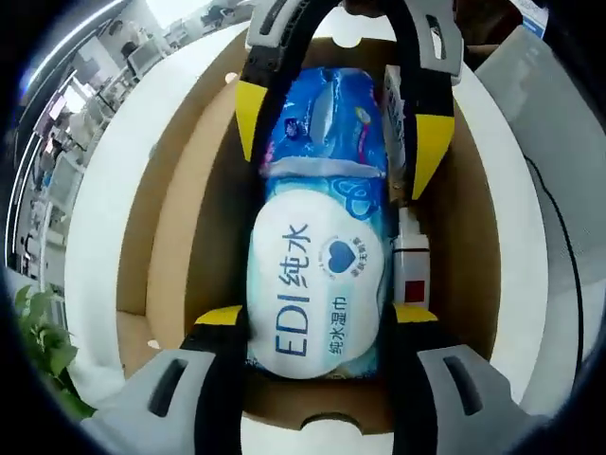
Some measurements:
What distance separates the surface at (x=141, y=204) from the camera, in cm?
Approx. 16.6 cm.
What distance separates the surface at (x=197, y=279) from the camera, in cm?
Approx. 8.8 cm.
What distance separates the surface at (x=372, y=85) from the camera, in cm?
Approx. 17.3 cm.
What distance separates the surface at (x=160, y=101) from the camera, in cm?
Approx. 31.7 cm.
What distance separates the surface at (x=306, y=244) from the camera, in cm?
Approx. 10.5 cm.
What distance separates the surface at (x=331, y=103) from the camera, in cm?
Approx. 14.0 cm.
